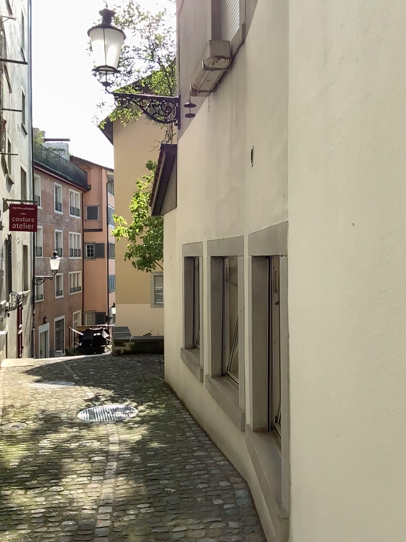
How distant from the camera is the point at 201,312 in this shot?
493 centimetres

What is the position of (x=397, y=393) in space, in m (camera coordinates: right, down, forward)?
(0.41, 0.26, 1.02)

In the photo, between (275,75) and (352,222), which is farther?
(275,75)

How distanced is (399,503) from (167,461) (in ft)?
10.6

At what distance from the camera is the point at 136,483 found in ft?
11.6

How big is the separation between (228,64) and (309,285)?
2628mm

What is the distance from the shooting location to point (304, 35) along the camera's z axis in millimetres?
1785

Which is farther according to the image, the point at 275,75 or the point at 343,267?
the point at 275,75

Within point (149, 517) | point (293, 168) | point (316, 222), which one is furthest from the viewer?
point (149, 517)

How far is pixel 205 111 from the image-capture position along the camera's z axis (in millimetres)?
4734

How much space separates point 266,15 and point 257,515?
2.93 m

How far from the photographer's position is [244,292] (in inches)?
132

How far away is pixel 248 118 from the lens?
3217mm

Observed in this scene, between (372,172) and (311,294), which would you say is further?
(311,294)

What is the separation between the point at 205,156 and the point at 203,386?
228cm

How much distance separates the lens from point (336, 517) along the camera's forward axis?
4.81 feet

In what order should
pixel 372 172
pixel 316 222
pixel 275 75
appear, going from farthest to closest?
1. pixel 275 75
2. pixel 316 222
3. pixel 372 172

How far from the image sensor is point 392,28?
104cm

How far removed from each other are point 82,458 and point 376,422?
3.50 m

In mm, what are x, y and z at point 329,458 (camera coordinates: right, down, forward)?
(401, 594, 1525)

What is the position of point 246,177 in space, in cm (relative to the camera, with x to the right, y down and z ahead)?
(30, -65, 331)

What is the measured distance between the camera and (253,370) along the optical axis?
3314mm

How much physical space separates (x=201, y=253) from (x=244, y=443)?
7.02 feet
